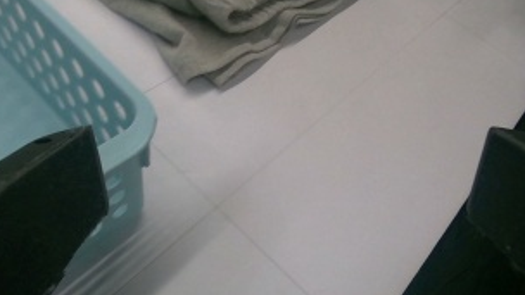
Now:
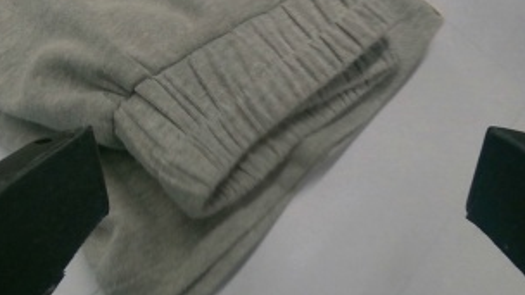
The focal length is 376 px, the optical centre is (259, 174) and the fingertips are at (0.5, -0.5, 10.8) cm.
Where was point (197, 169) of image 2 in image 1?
out of view
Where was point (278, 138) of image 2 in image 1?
[269, 7]
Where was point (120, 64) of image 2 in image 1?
out of view
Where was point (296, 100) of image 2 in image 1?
out of view
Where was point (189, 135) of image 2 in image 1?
out of view
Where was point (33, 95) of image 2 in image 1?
out of view
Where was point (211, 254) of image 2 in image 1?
[233, 56]
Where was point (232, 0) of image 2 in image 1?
out of view
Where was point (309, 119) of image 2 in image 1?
[286, 1]
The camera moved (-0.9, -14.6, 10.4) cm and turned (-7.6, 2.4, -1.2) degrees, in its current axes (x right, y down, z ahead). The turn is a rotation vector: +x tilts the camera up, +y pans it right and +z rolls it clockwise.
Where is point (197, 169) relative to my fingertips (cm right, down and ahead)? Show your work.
In image 1: out of view, so can't triangulate
Depth by eye ~ 12.4 cm
Right of the camera = (x - centre x) * depth / focal length = (197 - 259) * 12.4 / 376 = -2.0 cm
Down from the camera = (y - centre y) * depth / focal length = (169 - 174) * 12.4 / 376 = -0.2 cm
Offset = (right, down, depth) - fingertips = (-2.0, -0.2, 12.4) - (0.5, -0.5, 10.8) = (-2.5, 0.3, 1.6) cm
If I closed now, would that point be between the fingertips? maybe
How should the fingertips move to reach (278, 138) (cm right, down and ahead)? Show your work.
In image 1: (269, 7)
Lens distortion: small
Corrected for the turn = (269, 7) rotated by (7.6, -2.4, 1.2) degrees = (258, -57)
Shift in y = -57 - 138 = -195 px
Pixels from centre = -57 - 174 = -231 px
Depth = (focal length * move down - pixels from centre * move ahead) / shift = (376 * (-14.6) - (-231) * 10.4) / (-195) = (-5489.6 - (-2402.4)) / (-195) = -3087.2 / (-195) = 15.8 cm
Right of the camera = (x - centre x) * depth / focal length = (278 - 259) * 15.8 / 376 = 0.8 cm
Down from the camera = (y - centre y) * depth / focal length = (138 - 174) * 15.8 / 376 = -1.5 cm
Offset = (right, down, depth) - fingertips = (0.8, -1.5, 15.8) - (0.5, -0.5, 10.8) = (0.3, -1.0, 5.0) cm
If I closed now, would that point be between the fingertips? no
